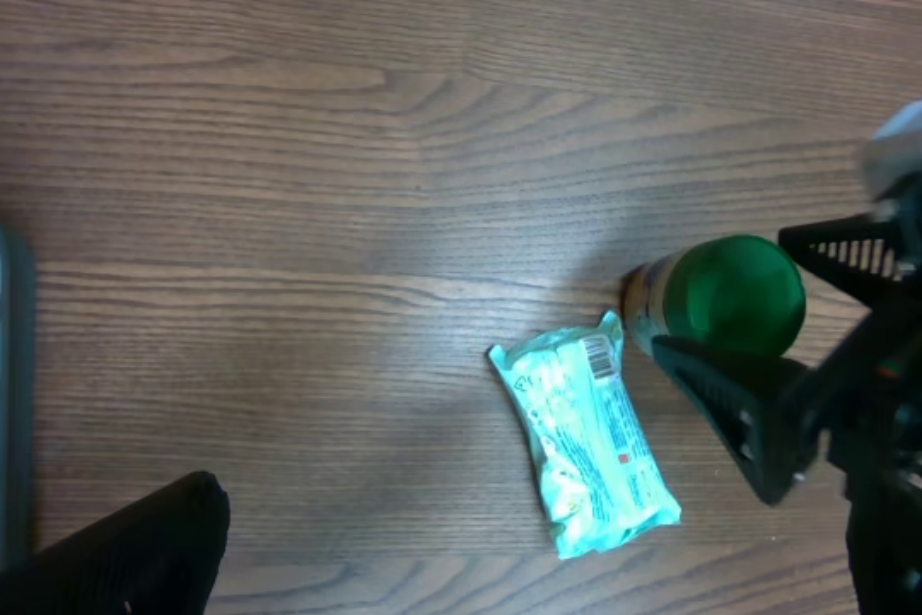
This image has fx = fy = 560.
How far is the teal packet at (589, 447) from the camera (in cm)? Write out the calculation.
Real span: about 12.6 cm
Edges: (552, 331), (620, 544)
Apparent span = sqrt((620 - 552)^2 + (544 - 331)^2) = 224 px
Distance from the camera = focal length * real span / apparent span = 560 * 12.6 / 224 = 31.5 cm
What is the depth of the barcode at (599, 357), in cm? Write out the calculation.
Real span: about 2.4 cm
Edges: (595, 337), (605, 378)
Apparent span = sqrt((605 - 595)^2 + (378 - 337)^2) = 42 px
Distance from the camera = focal length * real span / apparent span = 560 * 2.4 / 42 = 32.0 cm
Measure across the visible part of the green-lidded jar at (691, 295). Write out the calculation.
Real span: about 9.8 cm
Edges: (624, 295), (805, 295)
Apparent span = 805 - 624 = 181 px
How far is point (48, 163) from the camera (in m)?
0.293
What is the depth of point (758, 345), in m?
0.269
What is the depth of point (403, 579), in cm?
31.3
